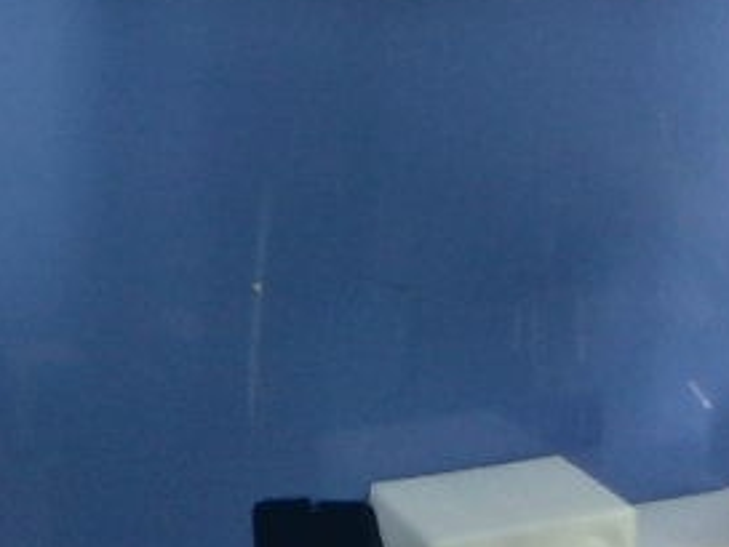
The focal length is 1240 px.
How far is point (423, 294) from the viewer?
0.182 m

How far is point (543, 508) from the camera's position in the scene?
0.594 ft

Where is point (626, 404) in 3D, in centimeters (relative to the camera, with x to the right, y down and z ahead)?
(4.0, 2.0, 20.2)

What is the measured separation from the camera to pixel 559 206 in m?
0.188

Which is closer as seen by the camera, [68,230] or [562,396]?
[68,230]

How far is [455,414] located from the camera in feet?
0.622

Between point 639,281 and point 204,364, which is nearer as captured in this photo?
point 204,364

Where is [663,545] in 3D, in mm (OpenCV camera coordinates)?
(42, 39, 190)

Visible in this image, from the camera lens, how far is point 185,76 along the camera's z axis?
0.160 m

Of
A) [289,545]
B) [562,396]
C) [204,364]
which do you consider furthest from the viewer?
[562,396]

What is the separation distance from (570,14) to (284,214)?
0.051 m

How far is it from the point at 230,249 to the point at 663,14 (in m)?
0.074

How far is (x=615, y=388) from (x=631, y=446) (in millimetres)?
11

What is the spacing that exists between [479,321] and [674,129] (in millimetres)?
42

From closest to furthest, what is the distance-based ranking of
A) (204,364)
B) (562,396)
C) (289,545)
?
(289,545) → (204,364) → (562,396)

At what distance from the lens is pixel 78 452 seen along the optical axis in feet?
0.549

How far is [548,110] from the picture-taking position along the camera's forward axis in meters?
0.183

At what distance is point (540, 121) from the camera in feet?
0.600

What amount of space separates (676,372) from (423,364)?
0.044 m

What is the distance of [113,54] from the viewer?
6.11 inches

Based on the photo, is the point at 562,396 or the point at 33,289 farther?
the point at 562,396

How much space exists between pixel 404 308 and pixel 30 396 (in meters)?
0.054

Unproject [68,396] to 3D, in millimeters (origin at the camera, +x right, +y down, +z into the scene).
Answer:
(-39, 16, 165)
